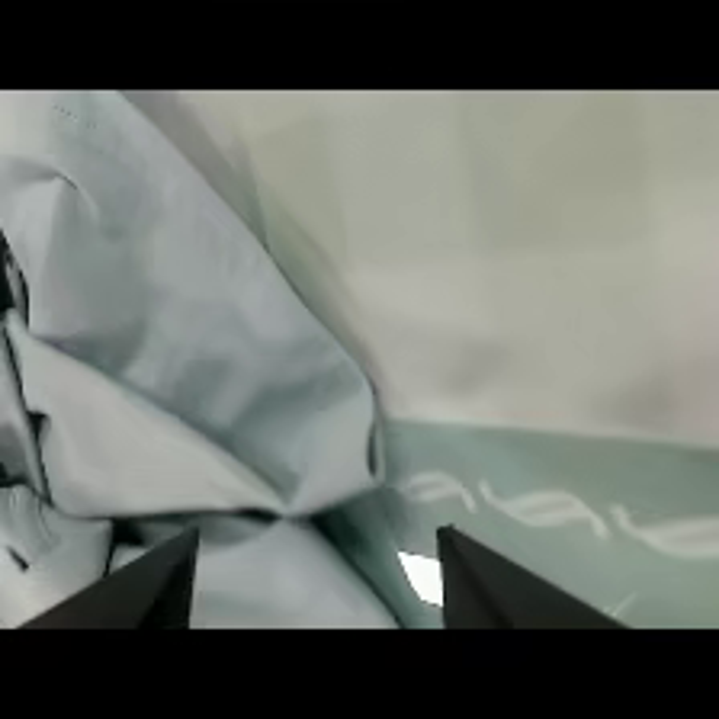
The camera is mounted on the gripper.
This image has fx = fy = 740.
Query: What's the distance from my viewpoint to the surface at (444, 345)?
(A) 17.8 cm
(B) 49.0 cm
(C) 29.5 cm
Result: A
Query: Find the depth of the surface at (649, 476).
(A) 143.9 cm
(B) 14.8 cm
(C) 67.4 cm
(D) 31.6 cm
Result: B
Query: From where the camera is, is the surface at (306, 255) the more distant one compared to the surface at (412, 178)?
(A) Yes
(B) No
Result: A
